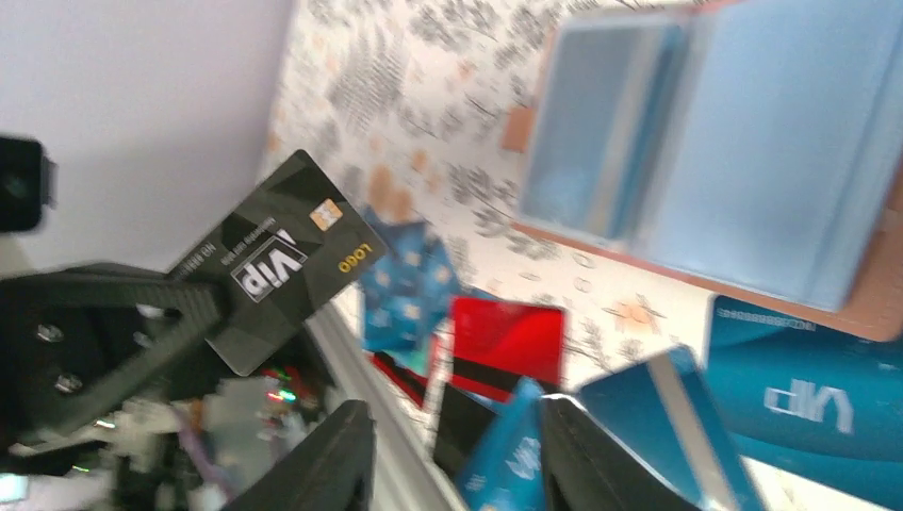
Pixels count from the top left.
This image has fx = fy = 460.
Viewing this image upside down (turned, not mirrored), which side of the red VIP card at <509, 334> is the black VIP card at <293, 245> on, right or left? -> right
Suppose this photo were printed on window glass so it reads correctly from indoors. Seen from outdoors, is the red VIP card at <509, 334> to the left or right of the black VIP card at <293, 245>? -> left
